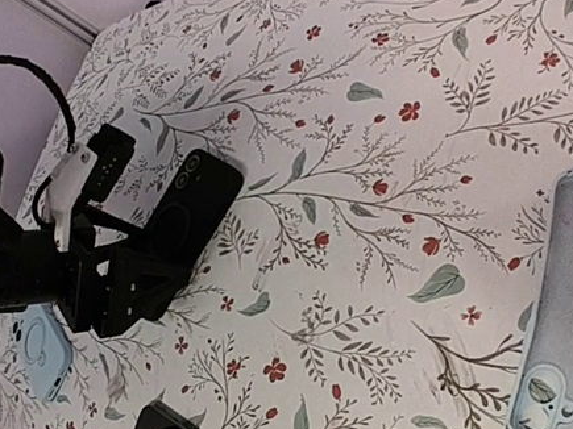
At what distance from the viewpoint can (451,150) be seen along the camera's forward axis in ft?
0.91

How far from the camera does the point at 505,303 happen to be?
0.23 m

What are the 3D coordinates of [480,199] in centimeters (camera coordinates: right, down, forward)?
(11.7, -1.0, 25.5)

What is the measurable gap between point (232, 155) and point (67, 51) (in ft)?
1.89

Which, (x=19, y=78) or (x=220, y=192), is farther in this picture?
(x=19, y=78)

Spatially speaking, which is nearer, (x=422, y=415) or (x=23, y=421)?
(x=422, y=415)

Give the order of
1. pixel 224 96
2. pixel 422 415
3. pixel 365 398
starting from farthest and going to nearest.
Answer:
pixel 224 96, pixel 365 398, pixel 422 415

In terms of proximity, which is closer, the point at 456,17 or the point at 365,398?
the point at 365,398

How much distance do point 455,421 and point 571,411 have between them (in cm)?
6.4

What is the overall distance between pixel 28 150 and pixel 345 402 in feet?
2.34

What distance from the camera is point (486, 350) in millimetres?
221

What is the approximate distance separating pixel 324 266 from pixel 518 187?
13.5 cm

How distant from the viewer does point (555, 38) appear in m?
0.26

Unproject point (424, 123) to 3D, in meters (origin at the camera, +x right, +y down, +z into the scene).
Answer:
(0.095, -0.063, 0.295)

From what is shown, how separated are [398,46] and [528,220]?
17.3cm

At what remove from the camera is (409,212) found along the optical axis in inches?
10.94

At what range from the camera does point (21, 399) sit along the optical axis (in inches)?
17.74

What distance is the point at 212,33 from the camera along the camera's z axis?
0.49 metres

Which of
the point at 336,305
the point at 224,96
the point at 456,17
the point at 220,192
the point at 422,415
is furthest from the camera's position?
the point at 224,96

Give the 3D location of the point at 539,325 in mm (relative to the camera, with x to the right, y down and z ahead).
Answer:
(136, 56, 209)

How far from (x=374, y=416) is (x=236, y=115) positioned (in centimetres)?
28.4

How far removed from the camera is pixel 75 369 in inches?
16.04

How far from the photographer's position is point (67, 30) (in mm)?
741
